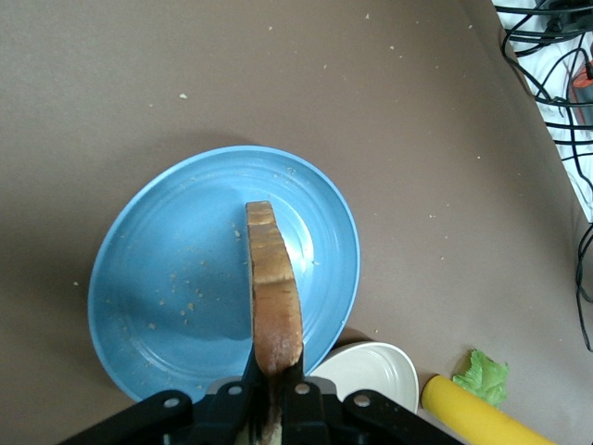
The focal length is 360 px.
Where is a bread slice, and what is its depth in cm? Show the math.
Location: (276, 322)
Edges: (251, 290), (296, 288)
Size in pixels = √((296 - 251)² + (290 - 288)²) = 45 px
Real size ≈ 1.7 cm
Distance = focal length · real size / size in pixels = 360 · 1.7 / 45 = 13.6 cm
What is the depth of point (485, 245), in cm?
45.5
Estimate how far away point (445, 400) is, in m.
0.42
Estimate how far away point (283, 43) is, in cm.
25.8
